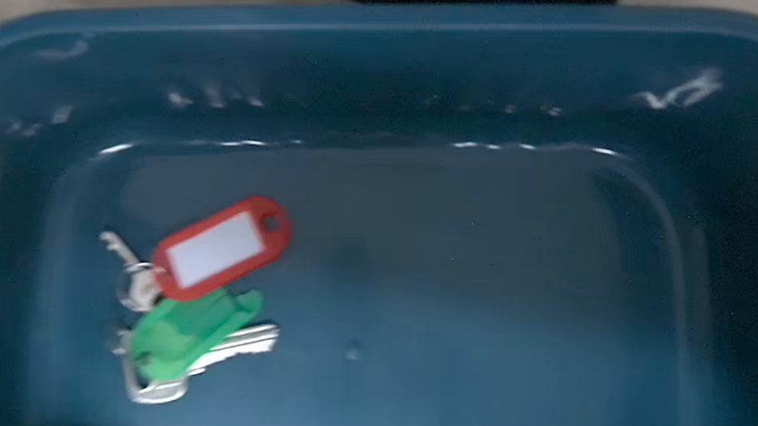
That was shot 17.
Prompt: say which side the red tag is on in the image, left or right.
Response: Left.

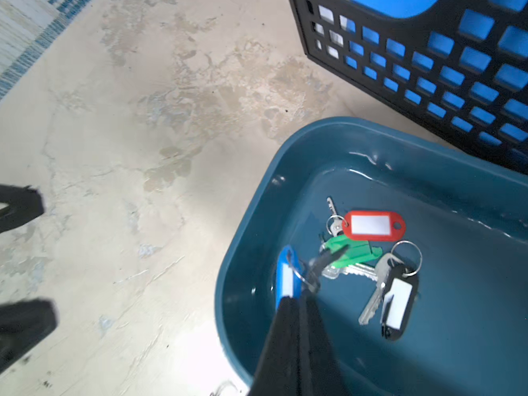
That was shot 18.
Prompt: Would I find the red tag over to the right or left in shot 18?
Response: Right.

